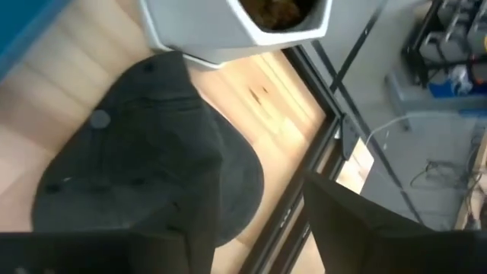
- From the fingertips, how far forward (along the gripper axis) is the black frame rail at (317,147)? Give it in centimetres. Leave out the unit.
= 27.0
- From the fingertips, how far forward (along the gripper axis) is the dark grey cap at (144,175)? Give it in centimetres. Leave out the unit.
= 12.0
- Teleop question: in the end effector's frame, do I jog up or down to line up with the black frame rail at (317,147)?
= down
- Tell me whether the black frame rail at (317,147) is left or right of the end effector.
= right
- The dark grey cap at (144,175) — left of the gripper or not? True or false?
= True.
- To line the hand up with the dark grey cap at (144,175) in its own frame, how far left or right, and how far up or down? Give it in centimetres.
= 10.8 to the left / 6.5 down
